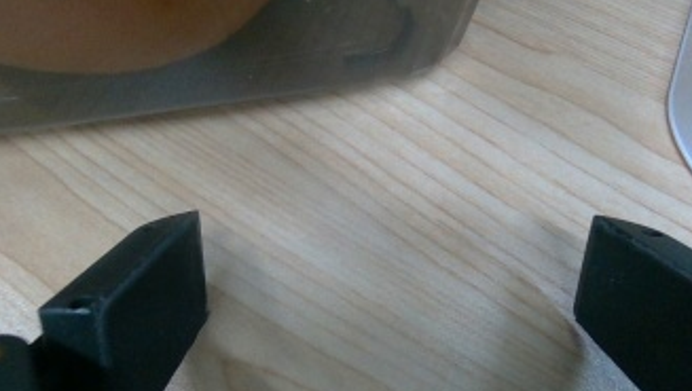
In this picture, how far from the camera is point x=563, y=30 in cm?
around 15.1 centimetres
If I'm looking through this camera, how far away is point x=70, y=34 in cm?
around 9.9 centimetres
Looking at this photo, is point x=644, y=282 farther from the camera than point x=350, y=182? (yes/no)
no
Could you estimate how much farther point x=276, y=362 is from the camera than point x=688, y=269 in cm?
around 2.8 centimetres
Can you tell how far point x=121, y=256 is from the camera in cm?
around 7.1 centimetres
